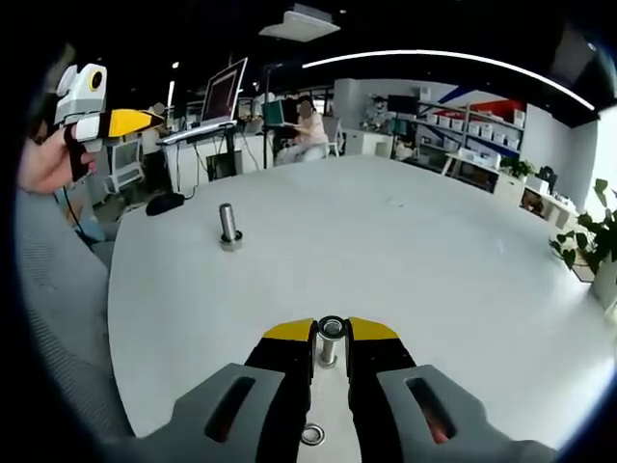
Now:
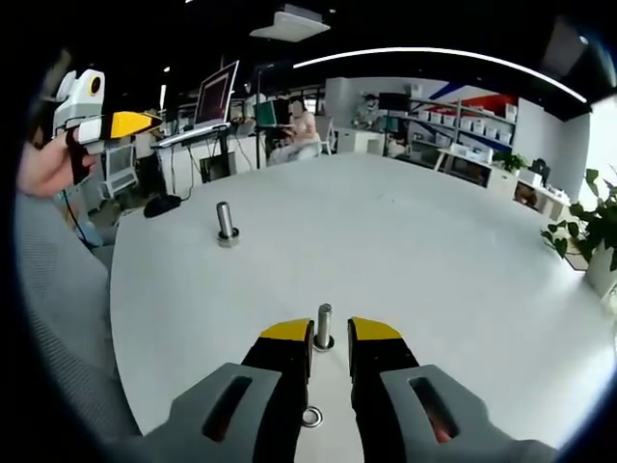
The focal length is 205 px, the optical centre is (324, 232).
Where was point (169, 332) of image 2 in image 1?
[166, 339]
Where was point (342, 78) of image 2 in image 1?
[351, 79]
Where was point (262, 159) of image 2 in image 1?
[269, 159]
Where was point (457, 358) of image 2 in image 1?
[463, 375]
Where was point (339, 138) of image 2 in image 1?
[347, 139]
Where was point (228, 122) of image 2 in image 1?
[234, 120]
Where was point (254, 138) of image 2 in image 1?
[261, 137]
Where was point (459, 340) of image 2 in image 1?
[466, 356]
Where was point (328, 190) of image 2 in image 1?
[335, 193]
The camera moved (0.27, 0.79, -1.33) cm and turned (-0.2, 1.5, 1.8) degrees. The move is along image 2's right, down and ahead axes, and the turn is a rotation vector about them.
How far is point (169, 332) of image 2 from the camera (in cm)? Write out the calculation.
In image 1: (166, 339)
Lens distortion: too large to triangulate
Depth ≈ 14.6 cm
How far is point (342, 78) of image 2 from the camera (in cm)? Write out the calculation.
In image 1: (351, 79)
Lens distortion: too large to triangulate
Depth ≈ 498.0 cm
